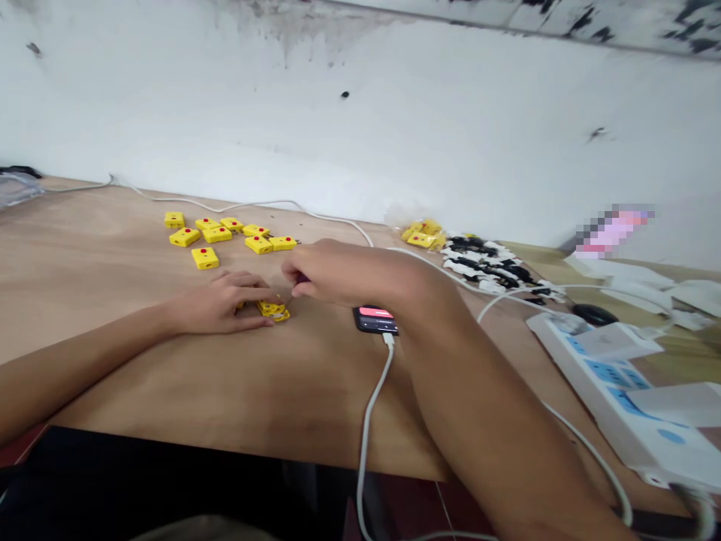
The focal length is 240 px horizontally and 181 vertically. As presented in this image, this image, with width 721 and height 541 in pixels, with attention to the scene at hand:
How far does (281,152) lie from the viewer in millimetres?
503

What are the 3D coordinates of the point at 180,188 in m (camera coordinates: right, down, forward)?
(-0.443, -0.279, 0.498)

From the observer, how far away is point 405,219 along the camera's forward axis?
0.67m

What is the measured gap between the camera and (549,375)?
1.359 ft

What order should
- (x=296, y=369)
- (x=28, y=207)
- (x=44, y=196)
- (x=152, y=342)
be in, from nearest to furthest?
(x=152, y=342)
(x=296, y=369)
(x=28, y=207)
(x=44, y=196)

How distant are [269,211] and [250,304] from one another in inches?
14.43

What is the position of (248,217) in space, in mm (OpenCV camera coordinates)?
(-252, -166, 507)

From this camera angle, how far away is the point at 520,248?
0.81m

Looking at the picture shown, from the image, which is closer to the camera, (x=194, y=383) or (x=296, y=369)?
(x=194, y=383)

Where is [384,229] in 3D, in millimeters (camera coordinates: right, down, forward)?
(53, -134, 647)

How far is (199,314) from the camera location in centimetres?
22.2

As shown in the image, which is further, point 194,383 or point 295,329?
point 295,329

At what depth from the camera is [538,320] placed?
47.7 centimetres

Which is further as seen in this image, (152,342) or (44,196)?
(44,196)

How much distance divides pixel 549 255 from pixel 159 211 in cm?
100.8

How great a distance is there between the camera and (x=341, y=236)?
55.9cm

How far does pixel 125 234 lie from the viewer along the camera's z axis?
331 millimetres

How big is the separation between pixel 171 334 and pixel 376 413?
0.24 meters

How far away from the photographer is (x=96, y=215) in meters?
0.34

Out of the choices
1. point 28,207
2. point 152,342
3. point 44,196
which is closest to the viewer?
point 152,342

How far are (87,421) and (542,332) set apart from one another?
58.2 cm

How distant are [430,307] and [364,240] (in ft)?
1.42
